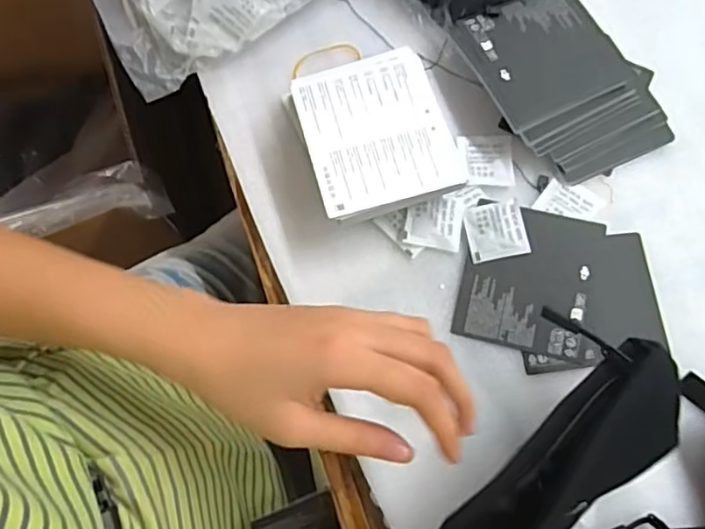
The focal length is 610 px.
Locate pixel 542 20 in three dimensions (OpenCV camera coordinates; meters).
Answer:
(0.141, -0.181, 0.444)

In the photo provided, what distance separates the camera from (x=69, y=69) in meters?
1.052

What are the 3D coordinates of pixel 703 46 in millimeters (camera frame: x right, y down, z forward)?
(281, -174, 475)

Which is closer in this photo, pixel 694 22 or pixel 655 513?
pixel 655 513

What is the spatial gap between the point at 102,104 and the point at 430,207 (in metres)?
0.772

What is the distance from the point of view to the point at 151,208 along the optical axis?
60.4cm

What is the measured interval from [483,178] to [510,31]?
0.112 m

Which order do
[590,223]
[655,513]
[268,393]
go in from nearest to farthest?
[268,393], [655,513], [590,223]

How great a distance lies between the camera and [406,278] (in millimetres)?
417

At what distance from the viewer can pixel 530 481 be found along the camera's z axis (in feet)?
1.049

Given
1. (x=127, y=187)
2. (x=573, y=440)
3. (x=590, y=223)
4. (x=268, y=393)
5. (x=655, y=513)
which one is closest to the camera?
(x=268, y=393)

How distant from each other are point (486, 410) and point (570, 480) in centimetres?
8.3

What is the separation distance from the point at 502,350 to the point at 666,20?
0.306 m

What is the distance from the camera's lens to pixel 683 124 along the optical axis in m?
0.452

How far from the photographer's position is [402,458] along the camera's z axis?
297 mm

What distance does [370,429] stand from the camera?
293 mm

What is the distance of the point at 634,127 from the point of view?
1.436ft

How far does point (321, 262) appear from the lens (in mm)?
420

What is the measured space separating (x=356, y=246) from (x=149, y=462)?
0.190m

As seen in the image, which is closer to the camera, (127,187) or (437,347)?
(437,347)

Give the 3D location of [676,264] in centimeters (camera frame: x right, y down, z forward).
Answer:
(22.9, 0.0, 42.0)

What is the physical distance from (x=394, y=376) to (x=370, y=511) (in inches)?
5.81

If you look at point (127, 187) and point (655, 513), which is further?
point (127, 187)
